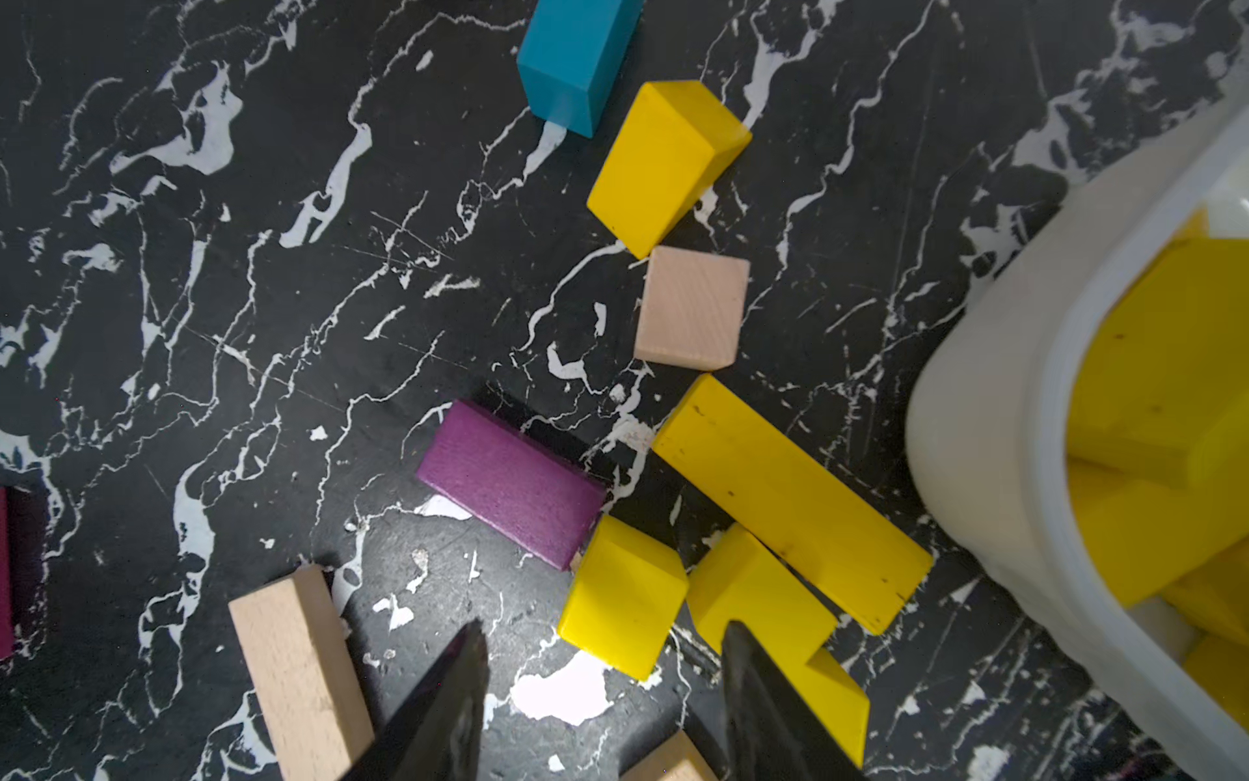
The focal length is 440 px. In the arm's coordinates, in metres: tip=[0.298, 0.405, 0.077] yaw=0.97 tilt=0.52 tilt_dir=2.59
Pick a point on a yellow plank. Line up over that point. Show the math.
Yellow plank: at (631, 584)
Where the gripper would land: (611, 590)
Gap right in the image ~ 0.006 m
Gap up in the image ~ 0.002 m
Image right, in the arm's axes = (cos(yaw), sin(yaw)) = (cos(0.97), sin(0.97)) = (0.565, 0.825)
Image up, in the arm's axes = (-sin(yaw), cos(yaw)) = (-0.825, 0.565)
Move = gap right * image right + gap up * image up = 0.006 * (0.565, 0.825) + 0.002 * (-0.825, 0.565) = (0.002, 0.006) m
New position = tip + move = (0.298, 0.405) + (0.002, 0.006) = (0.300, 0.411) m
Length of the move = sqrt(0.002**2 + 0.006**2) = 0.006 m
Lined up to begin with (within 0.02 m)? 0.006 < 0.02, so yes
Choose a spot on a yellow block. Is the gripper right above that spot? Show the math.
Yellow block: at (683, 137)
Where the gripper would land: (611, 590)
Gap right in the image ~ 0.021 m
Gap up in the image ~ 0.123 m
Image right, in the arm's axes = (cos(yaw), sin(yaw)) = (cos(0.97), sin(0.97)) = (0.565, 0.825)
Image up, in the arm's axes = (-sin(yaw), cos(yaw)) = (-0.825, 0.565)
Move = gap right * image right + gap up * image up = 0.021 * (0.565, 0.825) + 0.123 * (-0.825, 0.565) = (-0.090, 0.087) m
New position = tip + move = (0.298, 0.405) + (-0.090, 0.087) = (0.208, 0.492) m
Length of the move = sqrt((-0.090)**2 + 0.087**2) = 0.125 m
Lined up (within 0.02 m)? 0.125 >= 0.02, so no
